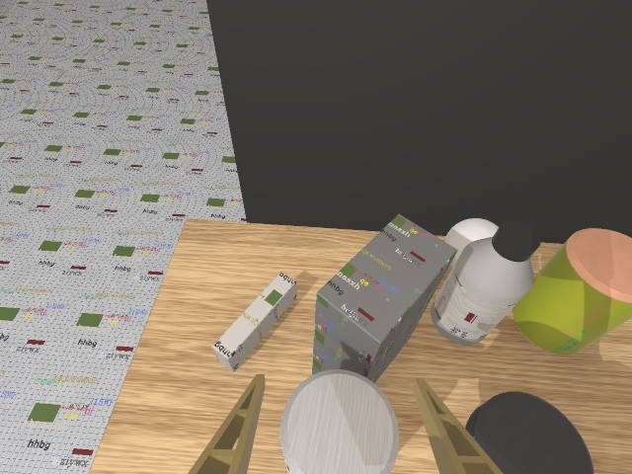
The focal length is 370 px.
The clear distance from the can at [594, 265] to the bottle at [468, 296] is 2.5 cm.
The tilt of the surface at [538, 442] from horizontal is 0 degrees.
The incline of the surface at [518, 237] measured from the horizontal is 0 degrees.
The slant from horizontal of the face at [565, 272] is 90 degrees.
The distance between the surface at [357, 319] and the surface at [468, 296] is 14.0 cm.
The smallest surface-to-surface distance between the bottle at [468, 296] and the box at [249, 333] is 14.1 cm.
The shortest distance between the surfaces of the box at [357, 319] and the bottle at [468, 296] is 3.2 cm.
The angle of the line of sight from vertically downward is 39 degrees.
